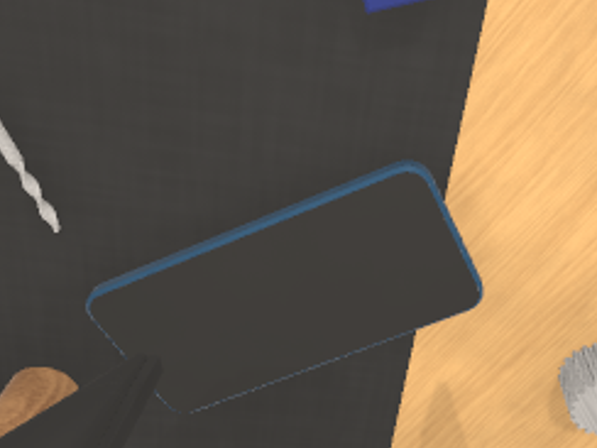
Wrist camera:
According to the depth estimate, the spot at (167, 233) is 11.3 in from the camera.
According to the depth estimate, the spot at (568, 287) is 10.9 in from the camera.
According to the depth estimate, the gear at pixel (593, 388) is 10.8 in from the camera.
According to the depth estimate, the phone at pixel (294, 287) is 11.1 in from the camera.
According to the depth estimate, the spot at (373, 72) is 9.4 in from the camera.
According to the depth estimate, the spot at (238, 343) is 11.9 in from the camera.
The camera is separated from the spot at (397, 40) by 9.1 in.
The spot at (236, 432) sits 13.5 in from the camera.
